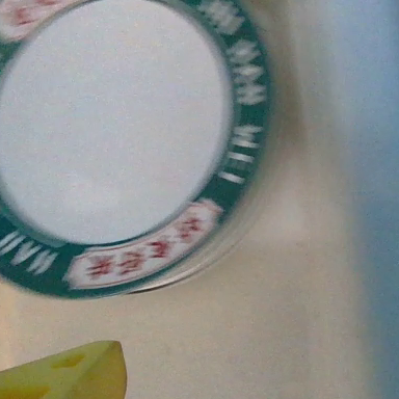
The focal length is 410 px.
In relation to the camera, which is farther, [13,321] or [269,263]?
[13,321]

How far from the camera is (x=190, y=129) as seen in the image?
20.9 cm

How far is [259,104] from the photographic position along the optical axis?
195 mm

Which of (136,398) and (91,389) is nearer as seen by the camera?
(91,389)

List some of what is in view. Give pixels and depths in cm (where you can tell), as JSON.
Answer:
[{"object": "top plate", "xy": [105, 128], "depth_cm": 22.4}, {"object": "blurred wall", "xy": [385, 227]}]

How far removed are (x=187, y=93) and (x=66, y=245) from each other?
3.84 inches

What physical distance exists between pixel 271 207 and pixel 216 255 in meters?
0.053

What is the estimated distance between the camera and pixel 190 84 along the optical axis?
212 millimetres

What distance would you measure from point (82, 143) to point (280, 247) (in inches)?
4.83

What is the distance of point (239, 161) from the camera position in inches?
7.67

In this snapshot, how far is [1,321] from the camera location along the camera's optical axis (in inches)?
10.77

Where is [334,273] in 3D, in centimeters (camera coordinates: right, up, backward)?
(7.6, -4.2, -22.2)

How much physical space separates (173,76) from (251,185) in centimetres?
7.4

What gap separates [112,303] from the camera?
254 mm

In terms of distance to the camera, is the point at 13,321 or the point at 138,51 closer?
the point at 138,51

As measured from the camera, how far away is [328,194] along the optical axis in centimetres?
23.0

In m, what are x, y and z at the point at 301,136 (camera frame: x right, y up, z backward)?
(0.061, 0.038, -0.238)

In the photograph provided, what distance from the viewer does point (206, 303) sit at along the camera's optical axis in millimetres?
239
